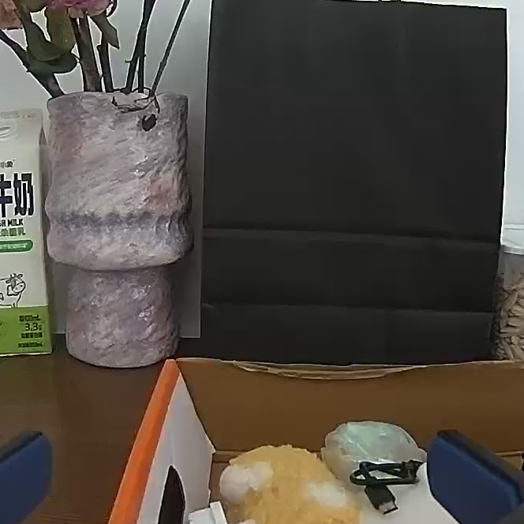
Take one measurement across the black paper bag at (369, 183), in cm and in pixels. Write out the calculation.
True size ≈ 25.4 cm
Edge pixels: (203, 172), (503, 193)
Size in the image = √((503 - 203)² + (193 - 172)²) = 301 px
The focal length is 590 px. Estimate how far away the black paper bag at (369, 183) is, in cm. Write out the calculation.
Depth = focal length × true size / size in the image = 590 × 25.4 / 301 = 49.8 cm
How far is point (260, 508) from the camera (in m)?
0.236
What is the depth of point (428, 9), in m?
0.437
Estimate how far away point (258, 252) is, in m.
0.494
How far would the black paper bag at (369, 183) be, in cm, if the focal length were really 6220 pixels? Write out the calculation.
Depth = focal length × true size / size in the image = 6220 × 25.4 / 301 = 524.9 cm
